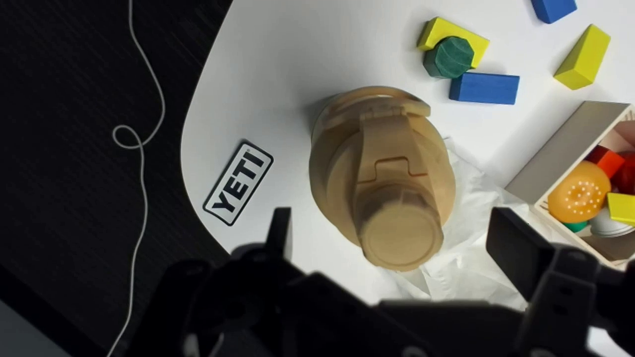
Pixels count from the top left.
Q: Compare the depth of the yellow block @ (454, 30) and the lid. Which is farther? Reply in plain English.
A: Out of the yellow block @ (454, 30) and the lid, the one further from the camera is the yellow block.
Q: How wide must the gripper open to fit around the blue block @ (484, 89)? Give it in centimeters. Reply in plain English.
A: To fit around the blue block @ (484, 89), the fingers should spread 3.0cm.
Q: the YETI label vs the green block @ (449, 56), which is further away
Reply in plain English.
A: Between the YETI label and the green block @ (449, 56), the more distant from the lens is the YETI label.
